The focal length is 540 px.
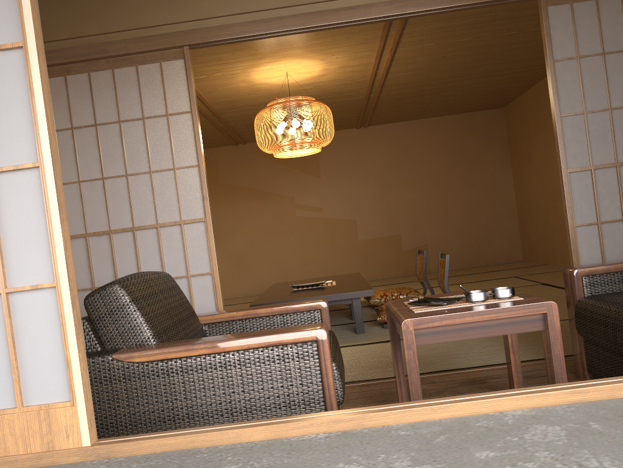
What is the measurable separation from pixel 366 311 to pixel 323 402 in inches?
150

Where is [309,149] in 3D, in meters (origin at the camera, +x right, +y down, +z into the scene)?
(-0.02, -1.01, 5.74)

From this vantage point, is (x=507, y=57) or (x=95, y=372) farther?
(x=507, y=57)

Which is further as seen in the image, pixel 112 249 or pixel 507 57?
pixel 507 57

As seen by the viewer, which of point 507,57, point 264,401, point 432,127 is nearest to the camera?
point 264,401

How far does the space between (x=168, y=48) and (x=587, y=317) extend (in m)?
2.47

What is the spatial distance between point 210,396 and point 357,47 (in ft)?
13.1

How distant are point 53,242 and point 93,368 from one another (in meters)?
0.67

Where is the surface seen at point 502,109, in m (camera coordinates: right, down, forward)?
(3.09, -2.19, 8.72)

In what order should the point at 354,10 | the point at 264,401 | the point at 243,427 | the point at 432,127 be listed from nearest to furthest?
the point at 243,427
the point at 264,401
the point at 354,10
the point at 432,127

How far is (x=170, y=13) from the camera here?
117 inches

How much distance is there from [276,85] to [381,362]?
3571 millimetres

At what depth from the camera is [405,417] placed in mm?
1242

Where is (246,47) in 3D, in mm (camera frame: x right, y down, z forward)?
(-558, -1678, 4602)

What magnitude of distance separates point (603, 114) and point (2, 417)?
3.65 m

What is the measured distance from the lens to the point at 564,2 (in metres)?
2.86

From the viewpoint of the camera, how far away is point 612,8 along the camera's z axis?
3594mm

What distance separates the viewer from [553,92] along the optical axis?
2859 mm

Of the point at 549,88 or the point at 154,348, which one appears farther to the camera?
the point at 549,88

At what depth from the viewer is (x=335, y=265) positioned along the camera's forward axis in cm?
885

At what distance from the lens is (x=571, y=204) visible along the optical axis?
287 cm

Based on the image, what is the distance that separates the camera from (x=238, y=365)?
1762mm

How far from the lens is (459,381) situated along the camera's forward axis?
2.75 meters
